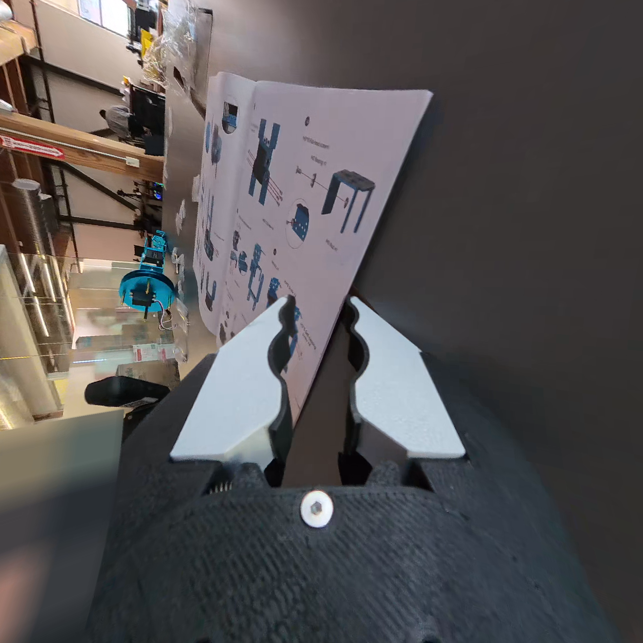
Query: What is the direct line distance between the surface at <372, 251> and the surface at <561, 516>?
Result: 111mm
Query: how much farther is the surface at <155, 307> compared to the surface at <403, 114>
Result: 599mm
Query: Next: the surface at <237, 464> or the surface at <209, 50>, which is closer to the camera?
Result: the surface at <237, 464>
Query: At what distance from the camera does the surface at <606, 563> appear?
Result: 67mm
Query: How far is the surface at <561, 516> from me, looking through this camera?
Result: 74mm
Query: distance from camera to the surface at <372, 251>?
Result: 129mm
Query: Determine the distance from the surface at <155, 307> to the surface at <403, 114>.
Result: 762mm
